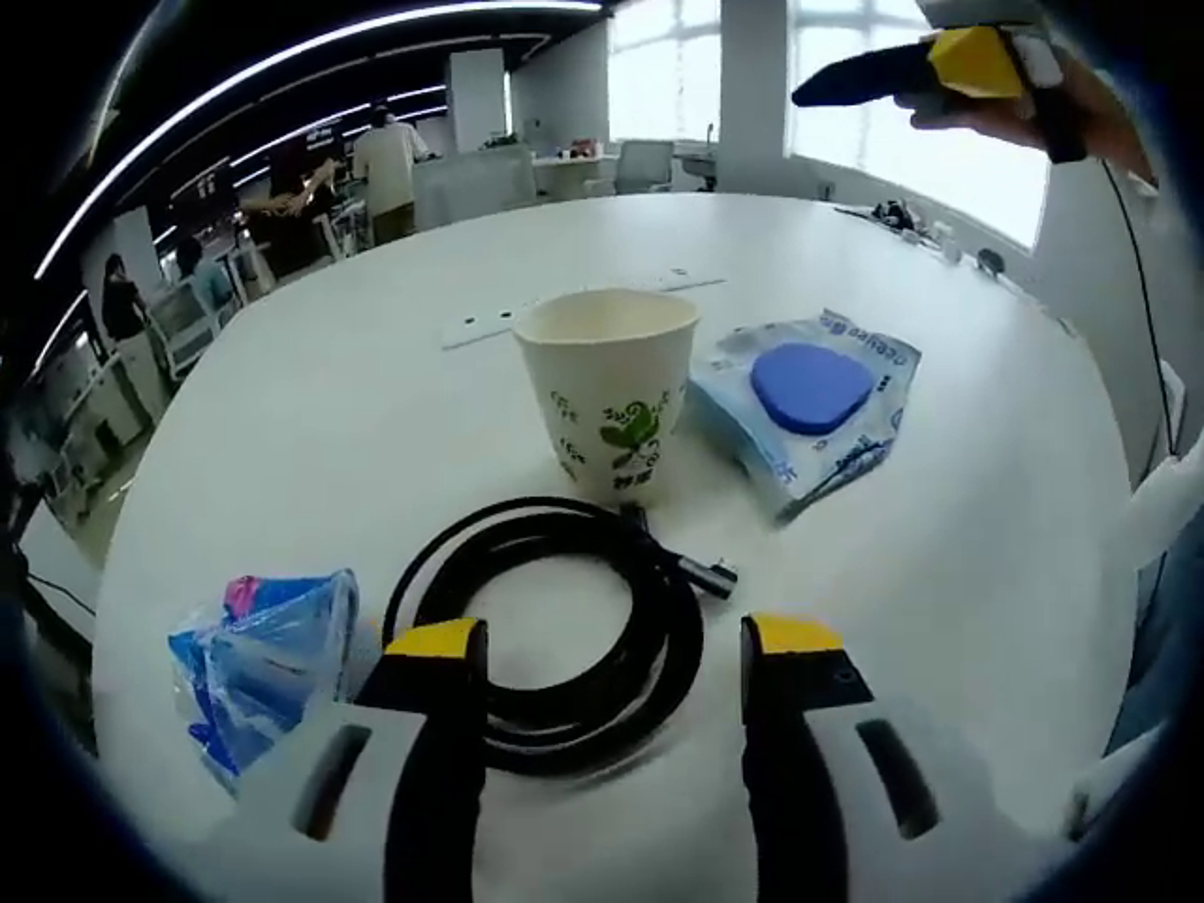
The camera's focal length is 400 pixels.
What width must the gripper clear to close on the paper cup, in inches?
2.2 inches

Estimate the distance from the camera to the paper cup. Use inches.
4.8 inches

